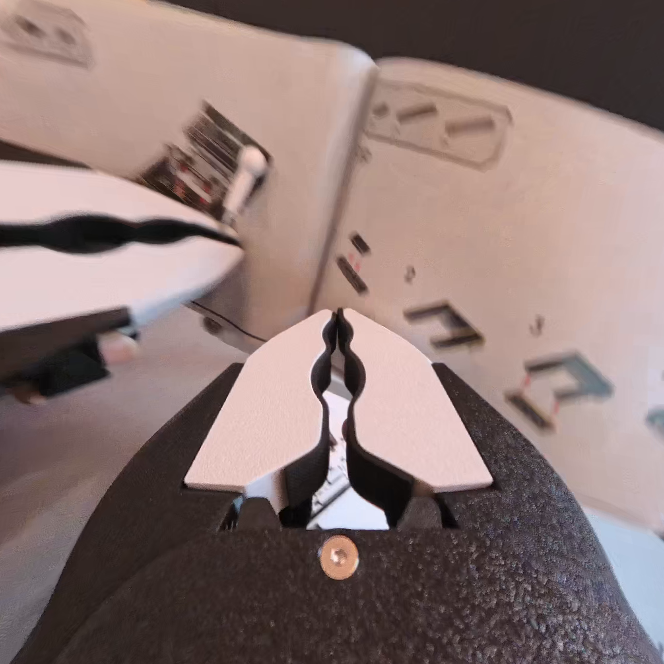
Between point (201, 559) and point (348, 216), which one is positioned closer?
point (201, 559)

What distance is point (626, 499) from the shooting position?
11.9cm

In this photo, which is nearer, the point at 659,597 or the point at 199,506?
the point at 199,506

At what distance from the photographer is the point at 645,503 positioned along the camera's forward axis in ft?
0.38

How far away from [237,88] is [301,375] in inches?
4.75

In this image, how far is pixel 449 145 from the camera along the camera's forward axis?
0.348 feet

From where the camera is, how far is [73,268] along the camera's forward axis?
0.357 feet

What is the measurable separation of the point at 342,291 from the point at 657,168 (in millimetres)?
108

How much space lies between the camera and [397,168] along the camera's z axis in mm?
114

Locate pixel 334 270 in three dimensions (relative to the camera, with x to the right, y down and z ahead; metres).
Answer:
(0.001, -0.026, 0.137)

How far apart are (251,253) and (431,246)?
3.15 inches

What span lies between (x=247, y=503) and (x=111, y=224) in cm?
11.7

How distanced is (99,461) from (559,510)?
0.32 m

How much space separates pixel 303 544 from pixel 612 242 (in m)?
0.12

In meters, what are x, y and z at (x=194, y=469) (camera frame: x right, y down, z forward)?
(-0.028, 0.028, 0.067)

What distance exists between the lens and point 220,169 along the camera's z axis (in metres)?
0.14

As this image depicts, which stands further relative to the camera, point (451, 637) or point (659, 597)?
point (659, 597)

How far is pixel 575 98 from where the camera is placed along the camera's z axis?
102mm

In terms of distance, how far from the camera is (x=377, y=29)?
0.408 ft

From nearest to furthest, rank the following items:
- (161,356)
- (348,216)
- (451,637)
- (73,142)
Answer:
(451,637), (348,216), (73,142), (161,356)

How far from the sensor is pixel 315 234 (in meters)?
0.13

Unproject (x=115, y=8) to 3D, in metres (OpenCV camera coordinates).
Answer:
(-0.091, -0.137, 0.138)

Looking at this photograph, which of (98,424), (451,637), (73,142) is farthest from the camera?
(98,424)
